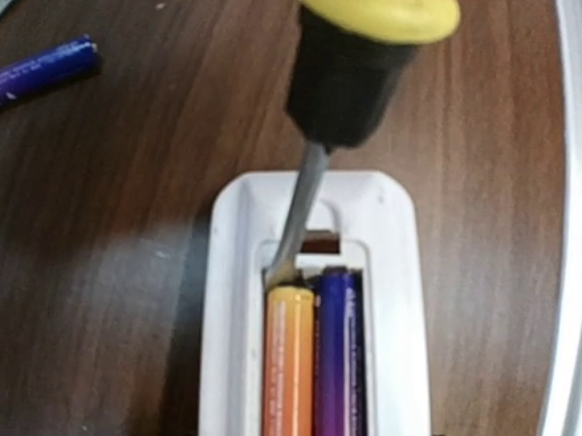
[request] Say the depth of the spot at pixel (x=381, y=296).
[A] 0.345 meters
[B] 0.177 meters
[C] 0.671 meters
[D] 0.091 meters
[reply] [D] 0.091 meters
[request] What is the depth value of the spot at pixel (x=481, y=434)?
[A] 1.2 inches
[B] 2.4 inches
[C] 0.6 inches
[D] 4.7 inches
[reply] [D] 4.7 inches
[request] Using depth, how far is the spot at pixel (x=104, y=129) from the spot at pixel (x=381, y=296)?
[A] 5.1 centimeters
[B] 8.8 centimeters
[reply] [B] 8.8 centimeters
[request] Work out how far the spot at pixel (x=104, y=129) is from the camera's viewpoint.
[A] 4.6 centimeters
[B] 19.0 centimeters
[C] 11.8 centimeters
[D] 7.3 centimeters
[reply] [C] 11.8 centimeters
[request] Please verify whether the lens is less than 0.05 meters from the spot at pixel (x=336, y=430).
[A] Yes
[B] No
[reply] [B] No
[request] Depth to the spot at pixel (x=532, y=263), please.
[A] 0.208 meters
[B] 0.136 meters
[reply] [B] 0.136 meters
